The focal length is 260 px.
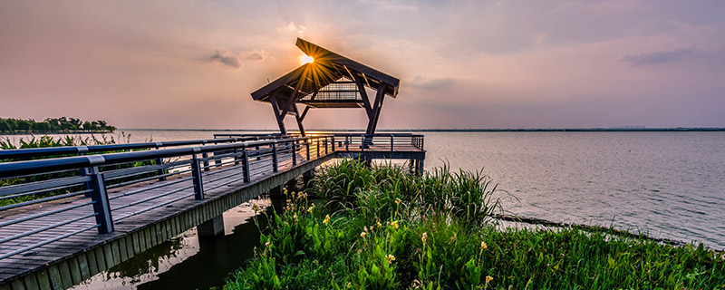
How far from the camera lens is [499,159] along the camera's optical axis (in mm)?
31078

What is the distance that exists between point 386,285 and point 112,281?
5.22 metres

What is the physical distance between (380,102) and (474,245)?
12697 millimetres

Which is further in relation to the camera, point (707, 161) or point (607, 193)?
point (707, 161)

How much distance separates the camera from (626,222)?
32.5ft

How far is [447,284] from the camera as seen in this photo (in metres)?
3.62

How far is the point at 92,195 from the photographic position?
10.9 ft

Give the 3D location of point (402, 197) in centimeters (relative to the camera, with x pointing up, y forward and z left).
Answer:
(-126, 636, -98)

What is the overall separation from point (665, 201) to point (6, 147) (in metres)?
25.6

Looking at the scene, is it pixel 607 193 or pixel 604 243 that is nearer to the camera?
pixel 604 243

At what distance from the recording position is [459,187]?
6836 mm

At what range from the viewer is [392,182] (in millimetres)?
7766

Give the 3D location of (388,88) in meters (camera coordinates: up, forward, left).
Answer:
(3.35, 15.52, -1.53)

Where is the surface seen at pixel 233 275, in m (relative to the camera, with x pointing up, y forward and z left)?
(-2.27, 4.59, 2.26)

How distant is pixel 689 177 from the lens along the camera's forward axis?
750 inches

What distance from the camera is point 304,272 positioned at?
157 inches

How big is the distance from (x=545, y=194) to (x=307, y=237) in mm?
14216

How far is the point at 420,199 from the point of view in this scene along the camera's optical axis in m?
7.04

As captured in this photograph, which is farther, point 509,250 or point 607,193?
point 607,193

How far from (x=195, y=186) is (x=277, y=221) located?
2037mm

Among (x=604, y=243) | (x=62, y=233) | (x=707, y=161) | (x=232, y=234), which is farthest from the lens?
(x=707, y=161)

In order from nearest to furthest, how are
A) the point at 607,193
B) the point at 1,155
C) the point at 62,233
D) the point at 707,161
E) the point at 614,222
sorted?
the point at 62,233 < the point at 1,155 < the point at 614,222 < the point at 607,193 < the point at 707,161

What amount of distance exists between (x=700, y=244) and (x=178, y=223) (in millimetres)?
8869
